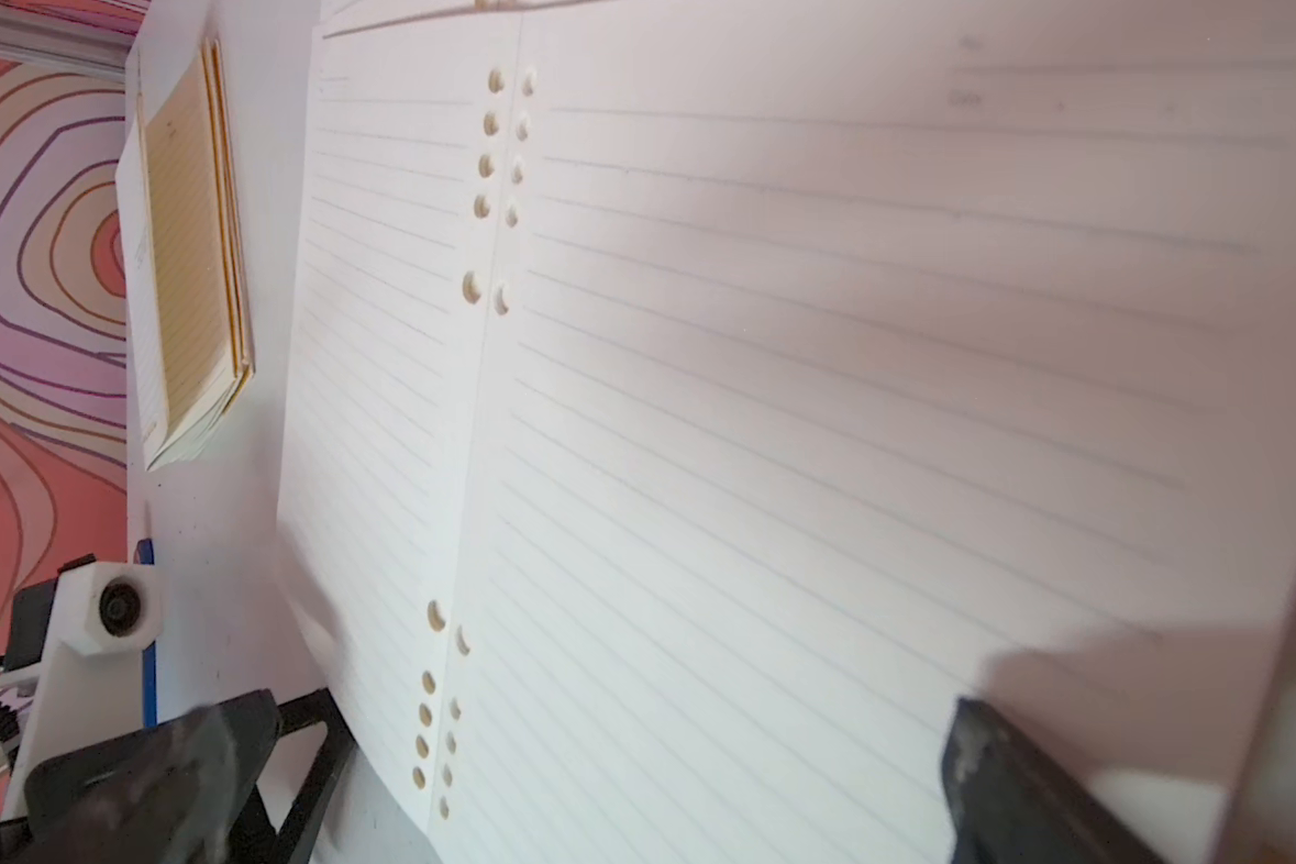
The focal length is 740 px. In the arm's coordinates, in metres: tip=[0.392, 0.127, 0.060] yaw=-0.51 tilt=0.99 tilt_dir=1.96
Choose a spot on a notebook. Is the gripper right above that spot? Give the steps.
Notebook: pixel (852, 247)
Where the gripper would land: (804, 670)
Gap right in the picture ≈ 0.012 m
Gap up in the picture ≈ 0.065 m
Picture right, in the arm's axes = (cos(yaw), sin(yaw)) = (cos(-0.51), sin(-0.51)) = (0.873, -0.488)
Picture up, in the arm's axes = (-sin(yaw), cos(yaw)) = (0.488, 0.873)
Move = gap right × picture right + gap up × picture up = 0.012 × (0.873, -0.488) + 0.065 × (0.488, 0.873) = (0.042, 0.051) m
Goal = tip + move = (0.392, 0.127) + (0.042, 0.051) = (0.434, 0.178) m
Length of the move = √(0.042² + 0.051²) = 0.066 m
Lined up (within 0.02 m)? 0.066 ≥ 0.02, so no
